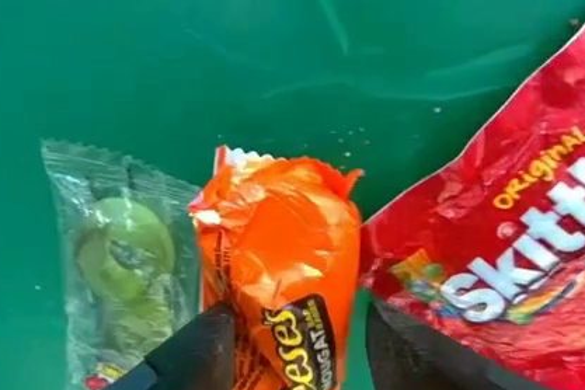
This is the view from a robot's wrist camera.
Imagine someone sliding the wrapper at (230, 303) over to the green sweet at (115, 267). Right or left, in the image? left
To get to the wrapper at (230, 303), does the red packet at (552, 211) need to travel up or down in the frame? down
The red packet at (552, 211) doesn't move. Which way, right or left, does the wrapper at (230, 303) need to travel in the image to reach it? right
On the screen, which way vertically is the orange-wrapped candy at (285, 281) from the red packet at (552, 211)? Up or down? down
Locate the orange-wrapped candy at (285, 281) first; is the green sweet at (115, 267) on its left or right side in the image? left
